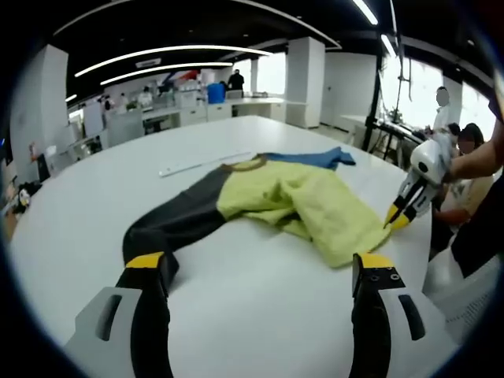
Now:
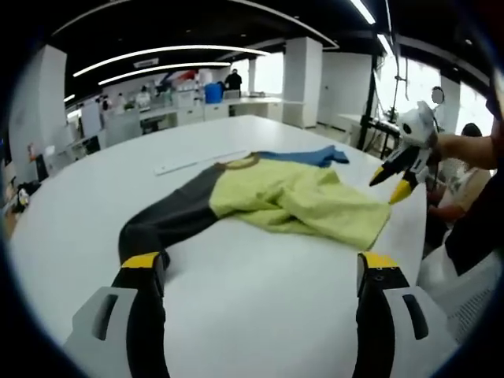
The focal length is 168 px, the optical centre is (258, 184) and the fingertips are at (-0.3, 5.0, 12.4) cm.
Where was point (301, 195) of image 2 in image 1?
[308, 197]
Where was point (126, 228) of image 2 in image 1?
[130, 232]
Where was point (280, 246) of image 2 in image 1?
[286, 249]
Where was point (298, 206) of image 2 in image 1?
[306, 208]
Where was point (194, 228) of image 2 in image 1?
[201, 232]
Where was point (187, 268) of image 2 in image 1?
[194, 272]
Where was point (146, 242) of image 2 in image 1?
[152, 246]
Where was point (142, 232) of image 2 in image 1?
[147, 236]
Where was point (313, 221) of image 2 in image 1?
[320, 224]
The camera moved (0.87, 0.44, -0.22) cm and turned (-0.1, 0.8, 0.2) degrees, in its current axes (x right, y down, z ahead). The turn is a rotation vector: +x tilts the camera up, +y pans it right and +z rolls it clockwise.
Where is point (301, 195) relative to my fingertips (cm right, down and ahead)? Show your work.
Same point in image 1: (308, 197)
Lens distortion: small
Without the rotation = (308, 197) rotated by (0.1, -0.8, -0.2) degrees = (305, 196)
Shift in x = 305 - 301 = 4 px, too small to triangulate
Estimated depth: about 28.0 cm
Right of the camera = (x - centre x) * depth / focal length = (301 - 258) * 28.0 / 168 = 7.2 cm
Down from the camera = (y - centre y) * depth / focal length = (195 - 184) * 28.0 / 168 = 1.8 cm
From the fingertips = (right, down, depth) - fingertips = (7.2, 1.8, 28.0) - (-0.3, 5.0, 12.4) = (7.5, -3.2, 15.6) cm
Would closing now pinch that exact spot? no
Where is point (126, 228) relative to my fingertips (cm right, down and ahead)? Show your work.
Same point in image 1: (130, 232)
Lens distortion: too large to triangulate
Estimated depth: about 20.5 cm
Right of the camera: about -21.9 cm
Down from the camera: about 7.3 cm
From the fingertips = (right, down, depth) - fingertips = (-21.9, 7.3, 20.5) - (-0.3, 5.0, 12.4) = (-21.6, 2.3, 8.1) cm
Would closing now pinch that exact spot? no
